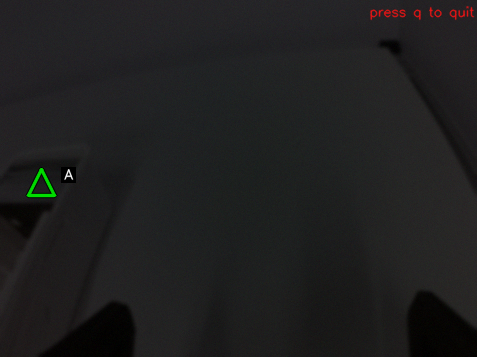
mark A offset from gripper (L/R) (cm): left by 18.0
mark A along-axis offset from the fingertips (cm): 12.6
